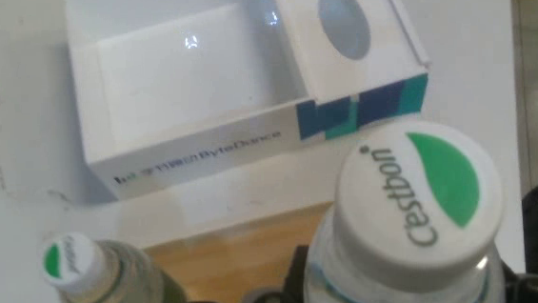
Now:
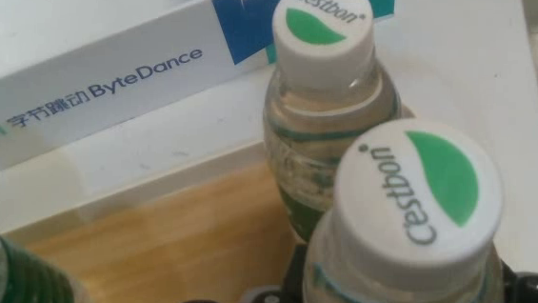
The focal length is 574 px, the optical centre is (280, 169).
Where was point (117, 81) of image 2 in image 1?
[219, 149]
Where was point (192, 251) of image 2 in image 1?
[262, 277]
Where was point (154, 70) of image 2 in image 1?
[246, 143]
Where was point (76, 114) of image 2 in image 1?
[187, 168]
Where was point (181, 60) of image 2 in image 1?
[265, 138]
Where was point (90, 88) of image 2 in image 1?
[200, 153]
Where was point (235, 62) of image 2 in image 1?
[301, 139]
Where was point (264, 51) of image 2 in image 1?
[323, 133]
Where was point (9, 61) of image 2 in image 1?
[130, 114]
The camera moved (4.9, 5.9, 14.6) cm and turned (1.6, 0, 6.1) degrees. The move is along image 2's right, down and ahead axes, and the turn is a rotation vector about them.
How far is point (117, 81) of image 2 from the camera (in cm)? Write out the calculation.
In image 1: (219, 149)
Lens distortion: small
Without the rotation = (219, 149) rotated by (-1.6, 0, -6.1) degrees = (218, 172)
Shift in x = 218 - 117 = 101 px
Pixels from centre = 218 - 280 = -62 px
Depth = (focal length × move right - pixels from centre × move ahead) / shift = (574 × 4.9 - (-62) × 14.6) / 101 = (2812.6 - (-905.2)) / 101 = 3717.8 / 101 = 36.8 cm
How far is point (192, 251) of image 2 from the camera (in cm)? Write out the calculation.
In image 1: (262, 277)
Lens distortion: small
Without the rotation = (262, 277) rotated by (-1.6, 0, -6.1) degrees = (274, 295)
Shift in x = 274 - 192 = 82 px
Pixels from centre = 274 - 280 = -6 px
Depth = (focal length × move right - pixels from centre × move ahead) / shift = (574 × 4.9 - (-6) × 14.6) / 82 = (2812.6 - (-87.6)) / 82 = 2900.2 / 82 = 35.4 cm
